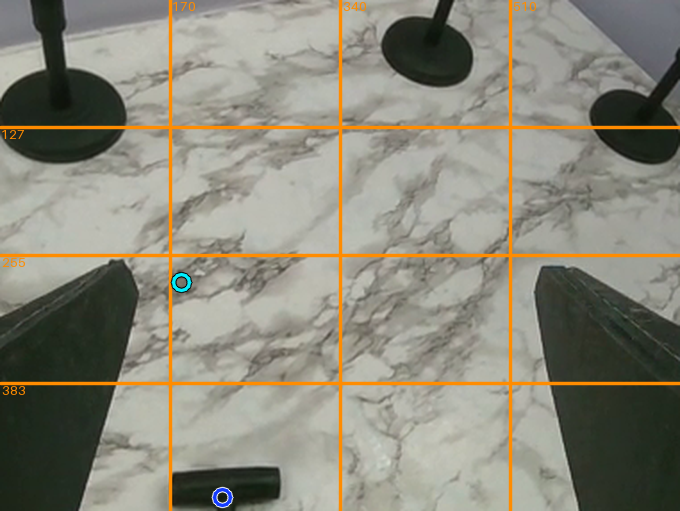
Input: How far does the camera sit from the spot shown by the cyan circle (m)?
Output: 0.577 meters
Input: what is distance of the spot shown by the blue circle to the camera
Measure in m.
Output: 0.474 meters
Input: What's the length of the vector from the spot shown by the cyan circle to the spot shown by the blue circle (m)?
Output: 0.178 meters
